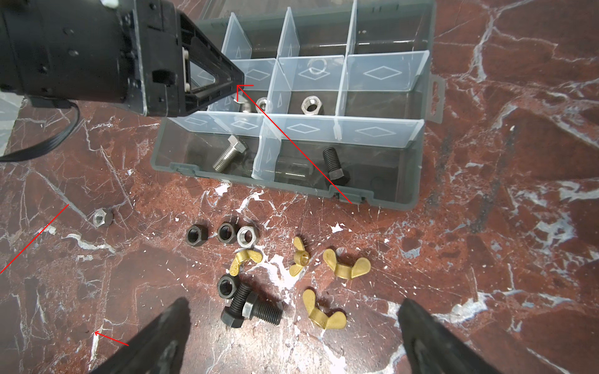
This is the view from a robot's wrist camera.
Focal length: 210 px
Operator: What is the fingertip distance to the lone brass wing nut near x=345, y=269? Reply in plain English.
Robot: The lone brass wing nut near x=345, y=269 is 0.130 m away.
